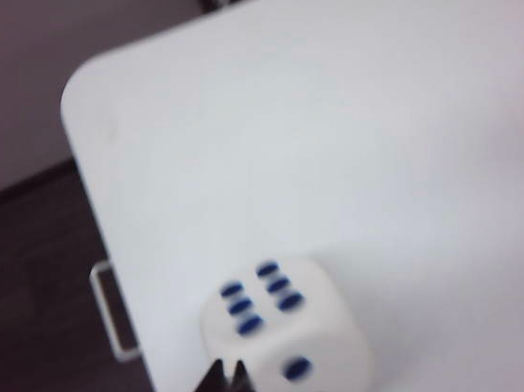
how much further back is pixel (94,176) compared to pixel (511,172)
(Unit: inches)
Around 3 inches, I think.
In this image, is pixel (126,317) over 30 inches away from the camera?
no
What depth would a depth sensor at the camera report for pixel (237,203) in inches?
Somewhere near 14 inches.
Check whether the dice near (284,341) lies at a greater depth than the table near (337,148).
no
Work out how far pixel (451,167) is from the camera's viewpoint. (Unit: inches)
It's roughly 13 inches from the lens.
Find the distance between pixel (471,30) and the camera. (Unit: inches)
About 14 inches.
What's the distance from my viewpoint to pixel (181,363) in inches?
13 inches from the camera.
